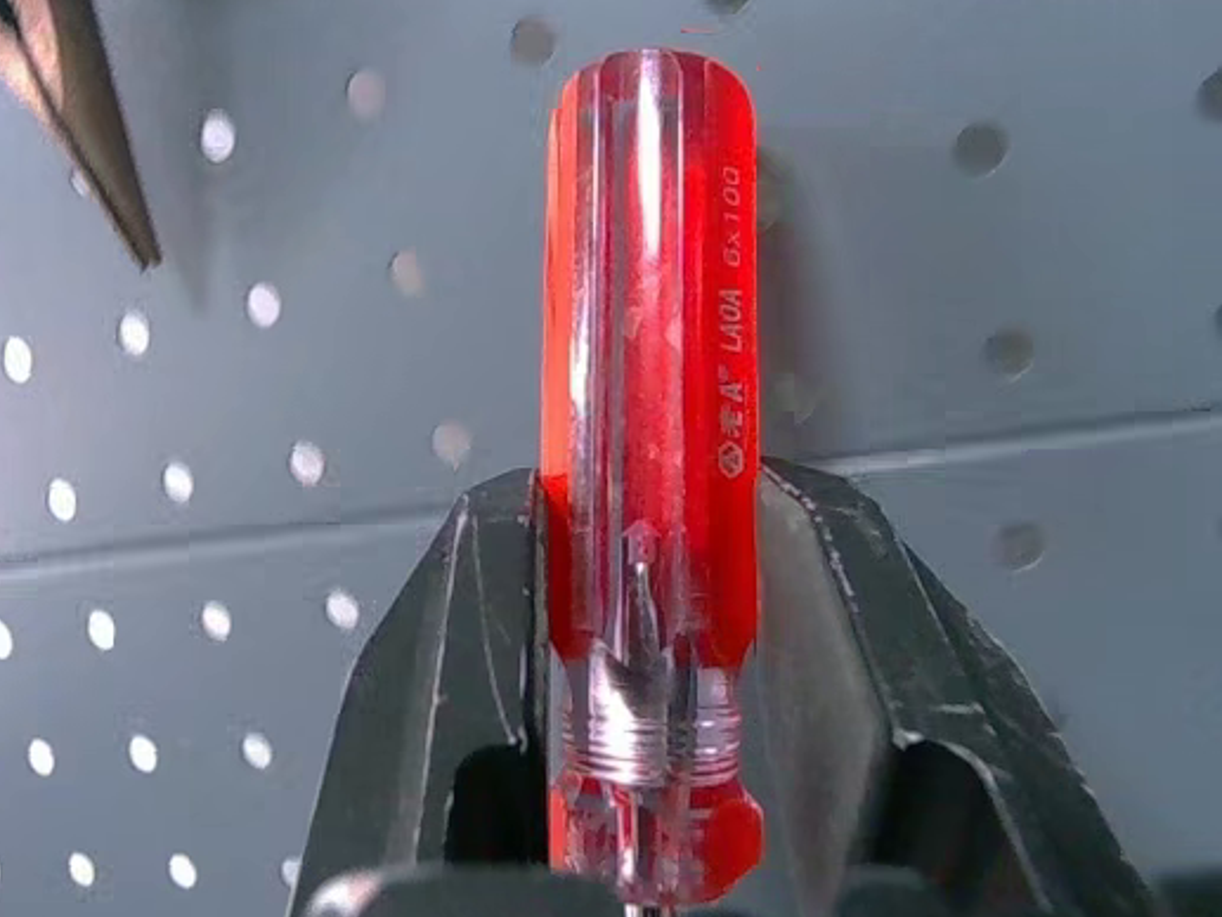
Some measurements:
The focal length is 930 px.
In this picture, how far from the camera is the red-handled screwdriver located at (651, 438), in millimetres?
About 94 mm from the camera.
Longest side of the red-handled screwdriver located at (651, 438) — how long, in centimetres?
Best guess, 9.1 cm.
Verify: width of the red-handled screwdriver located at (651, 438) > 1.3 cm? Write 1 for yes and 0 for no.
1
